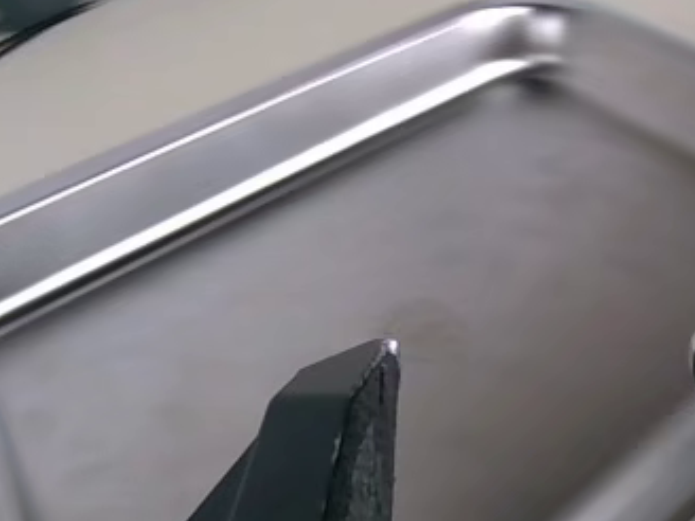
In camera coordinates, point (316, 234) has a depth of 11 inches.
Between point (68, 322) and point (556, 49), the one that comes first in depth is point (68, 322).
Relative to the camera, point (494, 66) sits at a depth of 13 inches.
